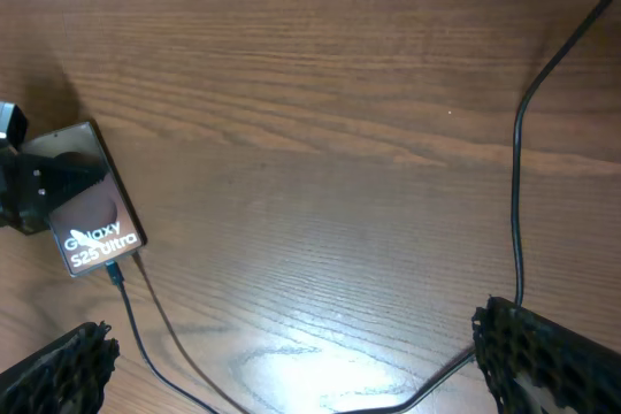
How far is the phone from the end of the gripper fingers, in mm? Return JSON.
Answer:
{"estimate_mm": 363}
